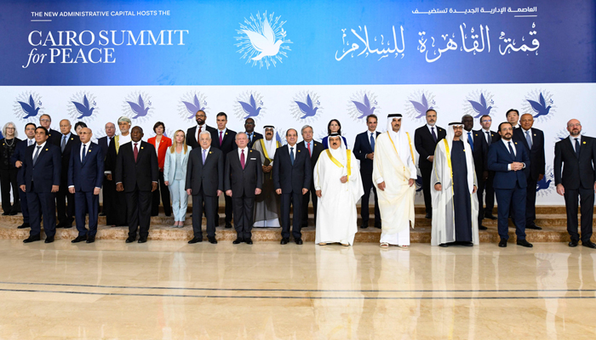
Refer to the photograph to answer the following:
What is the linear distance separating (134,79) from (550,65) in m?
7.16

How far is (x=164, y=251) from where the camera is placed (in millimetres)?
4645

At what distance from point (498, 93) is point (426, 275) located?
4.80 metres

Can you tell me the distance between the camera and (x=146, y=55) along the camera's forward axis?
7.36 m

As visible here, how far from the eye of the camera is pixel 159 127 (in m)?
5.95

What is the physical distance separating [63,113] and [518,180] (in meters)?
7.21

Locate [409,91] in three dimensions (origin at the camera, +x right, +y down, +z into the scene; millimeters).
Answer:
(1919, -1360, 7270)

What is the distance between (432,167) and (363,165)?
0.89 m

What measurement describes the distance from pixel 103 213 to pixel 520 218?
5561 mm

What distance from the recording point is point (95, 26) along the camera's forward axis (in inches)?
293

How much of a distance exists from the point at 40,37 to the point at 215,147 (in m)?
4.42

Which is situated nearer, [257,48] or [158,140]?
[158,140]

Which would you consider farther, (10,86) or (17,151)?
(10,86)

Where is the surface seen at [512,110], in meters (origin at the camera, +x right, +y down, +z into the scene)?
(2.85, -0.78, 5.58)

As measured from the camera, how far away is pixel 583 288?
3.23m

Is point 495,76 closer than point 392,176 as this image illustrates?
No

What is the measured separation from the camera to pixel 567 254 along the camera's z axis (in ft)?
14.6

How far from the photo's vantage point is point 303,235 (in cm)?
530

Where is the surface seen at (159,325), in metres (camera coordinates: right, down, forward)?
(-0.82, 0.92, 2.49)

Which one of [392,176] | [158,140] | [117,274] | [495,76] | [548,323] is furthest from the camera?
[495,76]

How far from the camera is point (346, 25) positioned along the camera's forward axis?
24.1 feet

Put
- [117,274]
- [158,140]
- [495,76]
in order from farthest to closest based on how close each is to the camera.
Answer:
[495,76], [158,140], [117,274]

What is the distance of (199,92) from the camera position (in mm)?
7324
